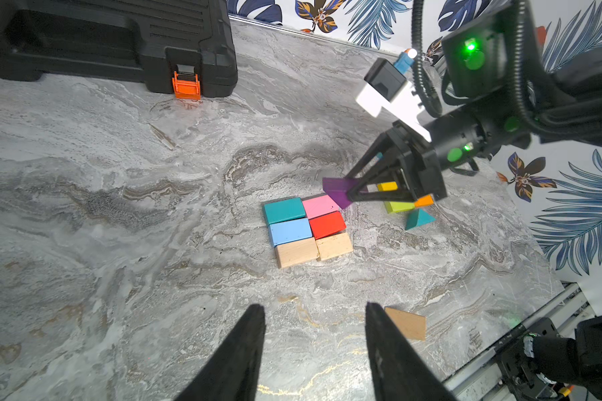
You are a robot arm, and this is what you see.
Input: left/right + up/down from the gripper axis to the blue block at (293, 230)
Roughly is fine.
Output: 1 inch left, 4 inches down
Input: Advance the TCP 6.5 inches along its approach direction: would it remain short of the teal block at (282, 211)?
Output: yes
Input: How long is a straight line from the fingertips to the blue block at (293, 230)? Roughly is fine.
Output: about 9 inches
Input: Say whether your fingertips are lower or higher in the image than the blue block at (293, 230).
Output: lower
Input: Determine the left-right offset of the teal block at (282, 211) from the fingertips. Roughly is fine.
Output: 2 inches left
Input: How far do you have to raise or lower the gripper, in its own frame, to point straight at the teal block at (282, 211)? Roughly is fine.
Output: 4 inches down
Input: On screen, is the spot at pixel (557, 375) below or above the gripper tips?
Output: below
